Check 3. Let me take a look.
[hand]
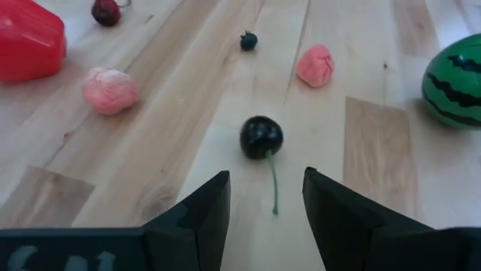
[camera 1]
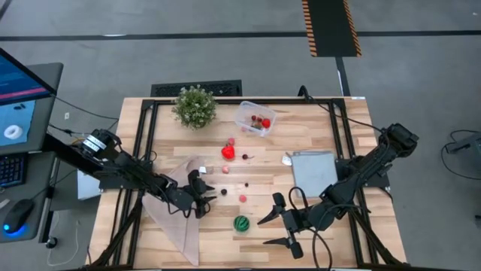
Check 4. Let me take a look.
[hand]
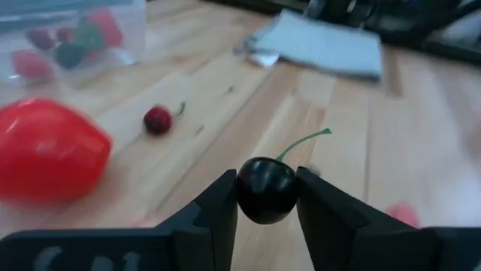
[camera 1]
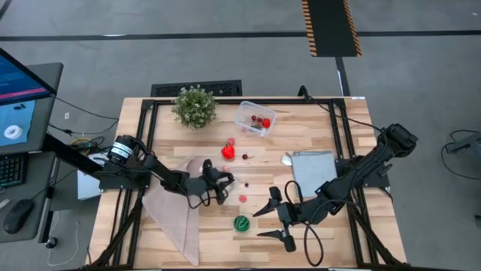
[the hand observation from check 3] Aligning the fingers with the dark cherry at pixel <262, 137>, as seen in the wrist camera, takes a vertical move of 0.01m up.
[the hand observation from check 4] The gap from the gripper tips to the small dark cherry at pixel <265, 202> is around 0.02m.
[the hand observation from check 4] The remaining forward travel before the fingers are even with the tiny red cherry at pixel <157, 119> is 0.09m.
